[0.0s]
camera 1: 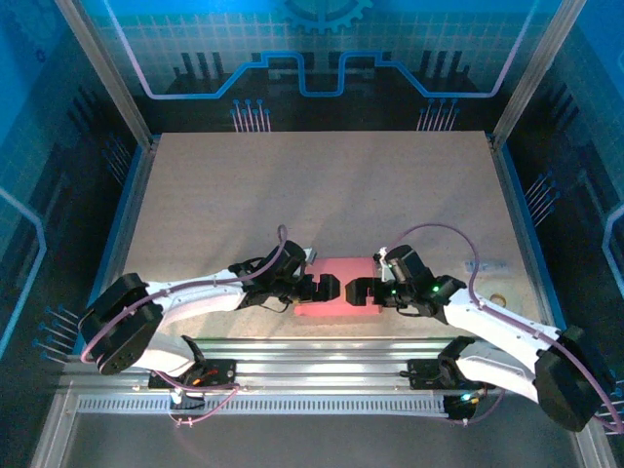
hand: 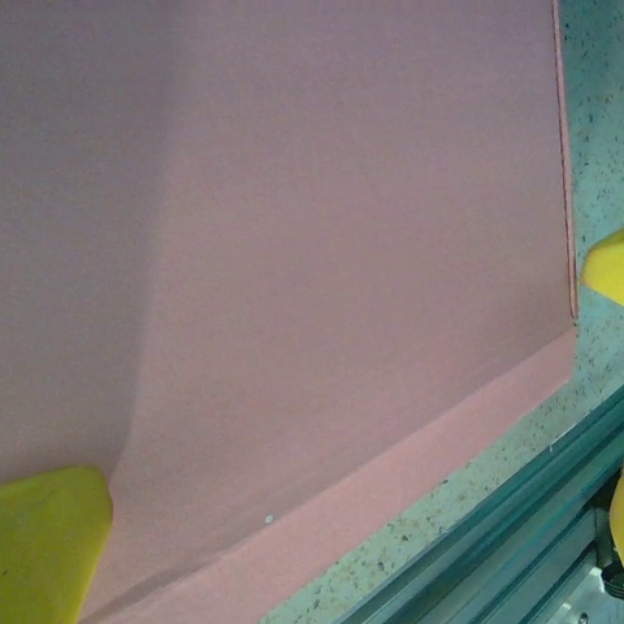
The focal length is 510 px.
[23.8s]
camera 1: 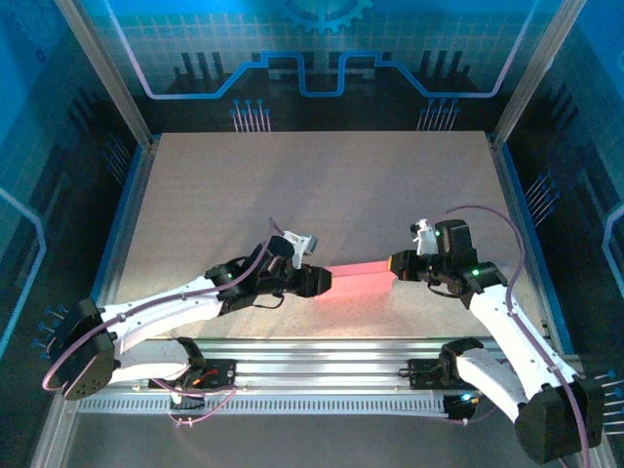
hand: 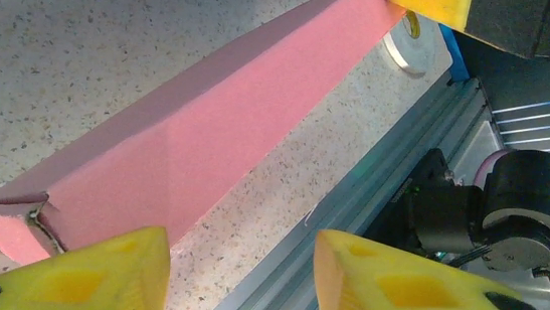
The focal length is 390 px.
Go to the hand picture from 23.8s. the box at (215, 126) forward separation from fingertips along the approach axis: 3.7cm
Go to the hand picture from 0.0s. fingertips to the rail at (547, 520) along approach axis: 12.4cm
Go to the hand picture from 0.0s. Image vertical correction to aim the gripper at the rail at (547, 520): down
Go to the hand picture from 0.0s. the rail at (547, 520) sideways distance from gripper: 10.2cm right
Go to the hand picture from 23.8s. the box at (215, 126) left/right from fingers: 0.8cm left
